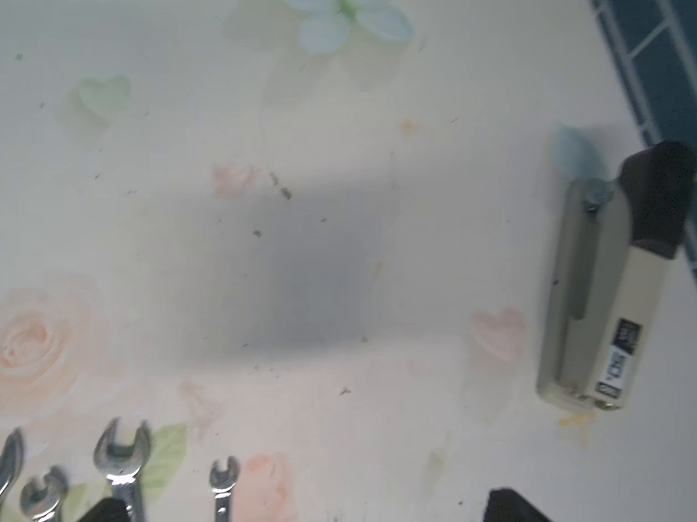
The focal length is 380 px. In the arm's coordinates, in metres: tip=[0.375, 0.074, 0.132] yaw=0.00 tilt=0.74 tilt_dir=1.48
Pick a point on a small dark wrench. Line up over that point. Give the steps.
Small dark wrench: at (223, 478)
Where the gripper would land: (278, 448)
Error right in the image: about -0.031 m
Error up in the image: about -0.014 m
Image right, in the arm's axes = (cos(yaw), sin(yaw)) = (cos(0.00), sin(0.00)) = (1.000, 0.000)
Image up, in the arm's axes = (-sin(yaw), cos(yaw)) = (0.000, 1.000)
Move = error right * image right + error up * image up = -0.031 * (1.000, 0.000) + (-0.014) * (0.000, 1.000) = (-0.031, -0.014) m
Goal = tip + move = (0.375, 0.074) + (-0.031, -0.014) = (0.344, 0.060) m
Distance to move = sqrt((-0.031)^2 + (-0.014)^2) = 0.034 m
Lined up before the move (within 0.02 m)? 0.034 >= 0.02, so no
